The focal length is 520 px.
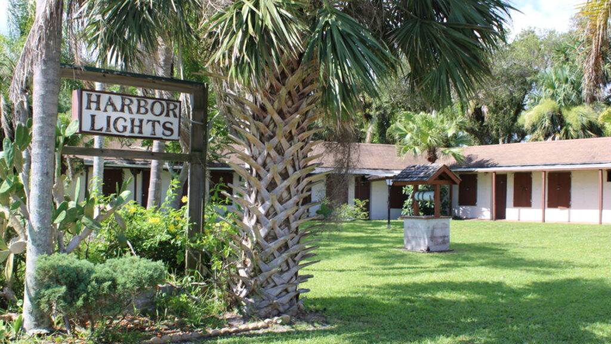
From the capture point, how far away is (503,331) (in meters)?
5.59

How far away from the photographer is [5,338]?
4.74m

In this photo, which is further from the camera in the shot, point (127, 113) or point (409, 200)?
point (409, 200)

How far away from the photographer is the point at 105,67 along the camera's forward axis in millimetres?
5926

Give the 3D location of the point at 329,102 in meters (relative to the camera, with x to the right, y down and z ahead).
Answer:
(0.25, -0.73, 5.46)

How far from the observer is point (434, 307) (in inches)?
267

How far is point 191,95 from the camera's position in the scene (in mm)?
6711

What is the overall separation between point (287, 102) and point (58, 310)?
126 inches

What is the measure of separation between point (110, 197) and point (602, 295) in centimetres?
689

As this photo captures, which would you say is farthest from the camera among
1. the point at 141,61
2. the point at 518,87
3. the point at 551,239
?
the point at 518,87

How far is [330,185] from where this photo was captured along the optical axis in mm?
10398

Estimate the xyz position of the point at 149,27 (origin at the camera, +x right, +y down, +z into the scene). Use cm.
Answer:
(-165, -153, 551)

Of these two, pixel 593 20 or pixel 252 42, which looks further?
pixel 593 20

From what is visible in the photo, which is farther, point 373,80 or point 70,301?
point 373,80

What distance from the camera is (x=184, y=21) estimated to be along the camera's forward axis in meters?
5.82

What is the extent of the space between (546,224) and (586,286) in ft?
43.3

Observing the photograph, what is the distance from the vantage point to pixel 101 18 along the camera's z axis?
16.9 ft

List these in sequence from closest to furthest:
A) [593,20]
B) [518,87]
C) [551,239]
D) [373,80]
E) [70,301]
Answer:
[70,301], [373,80], [593,20], [551,239], [518,87]

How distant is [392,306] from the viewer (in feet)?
22.4

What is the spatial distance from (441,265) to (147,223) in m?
6.36

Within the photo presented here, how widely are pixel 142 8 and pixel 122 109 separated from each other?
112cm

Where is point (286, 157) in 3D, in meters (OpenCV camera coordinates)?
(-0.21, -0.17, 5.91)

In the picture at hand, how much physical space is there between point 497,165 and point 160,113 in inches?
771
